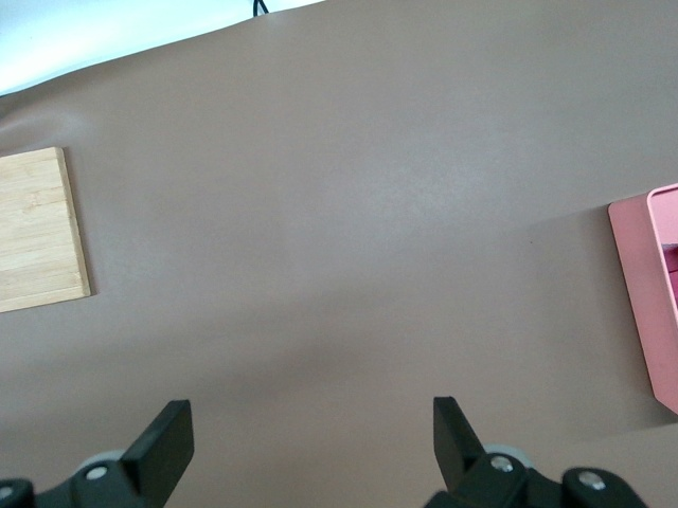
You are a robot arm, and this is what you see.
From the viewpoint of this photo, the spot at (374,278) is 0.62 m away.
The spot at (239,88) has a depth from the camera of 0.63 m.
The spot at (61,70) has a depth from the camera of 0.65 m.
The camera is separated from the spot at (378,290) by 0.62 m.
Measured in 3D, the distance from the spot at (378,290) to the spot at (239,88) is 0.38 m.
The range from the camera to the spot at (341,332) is 0.63 m.
